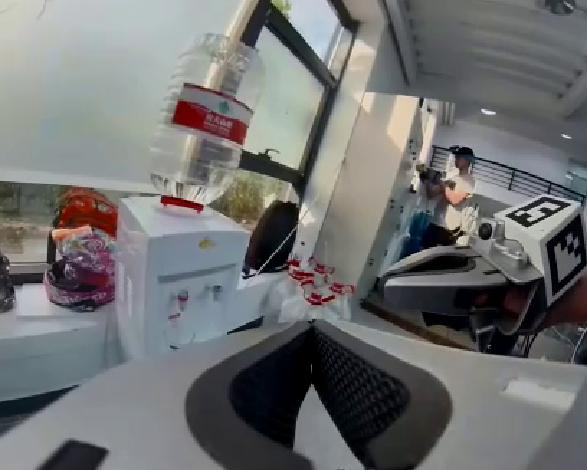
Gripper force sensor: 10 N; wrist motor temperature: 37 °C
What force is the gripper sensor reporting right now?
10 N

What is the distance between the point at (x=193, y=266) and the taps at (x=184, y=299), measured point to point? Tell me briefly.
They're about 8.9 cm apart.

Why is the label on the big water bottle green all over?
It isn't; it's mostly red and white.

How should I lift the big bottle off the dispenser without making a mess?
Use both hands and quickly turn it upright.

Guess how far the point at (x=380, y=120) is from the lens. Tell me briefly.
I'd say 141.8 cm.

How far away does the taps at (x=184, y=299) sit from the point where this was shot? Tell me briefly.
Looks like 52.7 cm.

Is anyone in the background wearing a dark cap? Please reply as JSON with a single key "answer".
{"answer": "yes"}

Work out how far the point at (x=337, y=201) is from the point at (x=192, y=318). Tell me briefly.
Roughly 130.1 cm.

